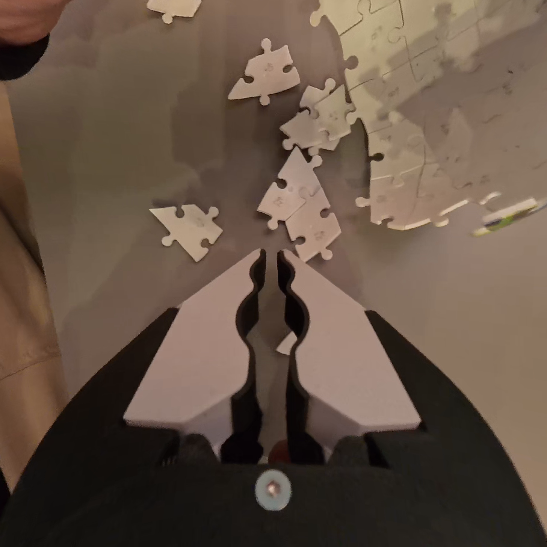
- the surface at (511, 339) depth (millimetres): 151
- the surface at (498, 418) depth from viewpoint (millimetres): 149
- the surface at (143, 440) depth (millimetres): 59
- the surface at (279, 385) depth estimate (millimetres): 163
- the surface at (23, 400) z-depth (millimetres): 188
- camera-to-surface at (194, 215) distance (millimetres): 174
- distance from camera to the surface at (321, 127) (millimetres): 168
